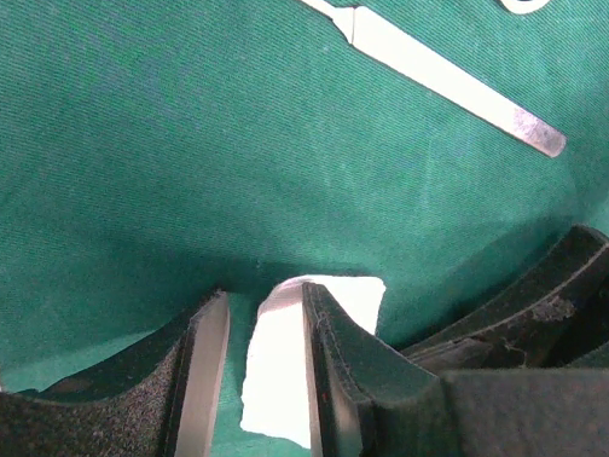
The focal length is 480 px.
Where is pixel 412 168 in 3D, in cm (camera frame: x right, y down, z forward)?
(3.4, -1.9, 15.1)

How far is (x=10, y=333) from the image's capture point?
0.12m

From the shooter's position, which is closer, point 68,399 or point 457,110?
point 68,399

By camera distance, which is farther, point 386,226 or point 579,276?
point 579,276

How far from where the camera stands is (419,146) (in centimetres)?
14.7

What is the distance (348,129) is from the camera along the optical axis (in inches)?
5.22

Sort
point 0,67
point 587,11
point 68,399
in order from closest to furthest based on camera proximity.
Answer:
point 68,399 → point 0,67 → point 587,11

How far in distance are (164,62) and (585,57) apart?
0.448 feet

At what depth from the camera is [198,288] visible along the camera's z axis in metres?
0.14

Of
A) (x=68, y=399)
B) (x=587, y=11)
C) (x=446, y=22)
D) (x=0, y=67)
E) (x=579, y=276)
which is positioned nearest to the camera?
(x=68, y=399)

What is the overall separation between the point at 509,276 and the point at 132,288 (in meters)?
0.16

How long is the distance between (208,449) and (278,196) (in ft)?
0.22

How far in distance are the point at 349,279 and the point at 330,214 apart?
2.9cm

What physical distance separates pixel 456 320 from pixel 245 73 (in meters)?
0.15

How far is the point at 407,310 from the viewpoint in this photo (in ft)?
0.62

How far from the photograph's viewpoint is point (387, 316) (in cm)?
18.6

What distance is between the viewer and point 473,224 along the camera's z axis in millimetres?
179

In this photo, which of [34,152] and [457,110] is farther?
[457,110]

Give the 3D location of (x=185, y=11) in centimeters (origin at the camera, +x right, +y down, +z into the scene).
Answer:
(-2.5, -4.6, 9.9)

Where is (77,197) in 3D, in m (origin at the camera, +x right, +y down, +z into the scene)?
(-0.053, -0.007, 0.109)

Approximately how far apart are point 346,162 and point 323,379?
0.239 ft

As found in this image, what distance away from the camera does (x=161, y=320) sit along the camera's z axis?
0.14 metres

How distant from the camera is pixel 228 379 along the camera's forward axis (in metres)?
0.17
